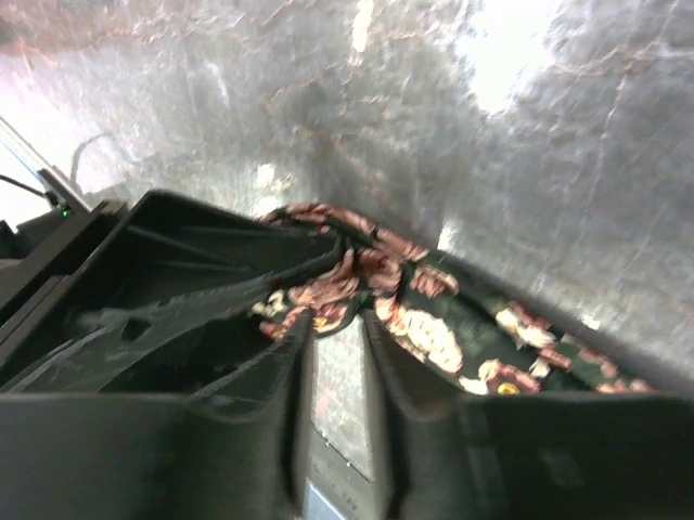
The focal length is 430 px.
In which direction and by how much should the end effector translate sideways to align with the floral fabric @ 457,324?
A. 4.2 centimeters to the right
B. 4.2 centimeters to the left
A
